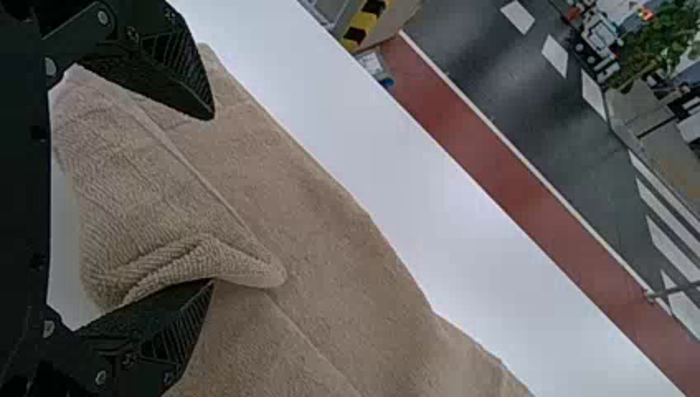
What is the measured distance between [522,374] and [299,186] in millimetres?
272

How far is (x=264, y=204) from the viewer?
268 millimetres

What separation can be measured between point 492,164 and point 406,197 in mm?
2321

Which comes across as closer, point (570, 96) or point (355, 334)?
point (355, 334)

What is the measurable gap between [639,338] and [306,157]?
2980mm

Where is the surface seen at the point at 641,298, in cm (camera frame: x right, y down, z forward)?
(221.5, 77.1, 269.1)

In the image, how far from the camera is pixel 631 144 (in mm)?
5537

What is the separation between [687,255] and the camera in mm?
4014

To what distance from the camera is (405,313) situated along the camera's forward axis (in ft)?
0.910

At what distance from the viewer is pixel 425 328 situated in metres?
0.277

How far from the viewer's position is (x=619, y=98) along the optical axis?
683.9 cm

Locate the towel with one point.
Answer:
[190,199]

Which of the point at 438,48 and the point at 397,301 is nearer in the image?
the point at 397,301

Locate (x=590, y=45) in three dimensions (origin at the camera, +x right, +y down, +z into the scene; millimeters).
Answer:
(5224, -3297, 7702)

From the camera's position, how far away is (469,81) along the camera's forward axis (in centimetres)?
312.5

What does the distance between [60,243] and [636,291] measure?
350.6 cm

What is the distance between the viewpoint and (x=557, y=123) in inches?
156.99

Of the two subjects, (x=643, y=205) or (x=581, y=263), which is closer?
(x=581, y=263)
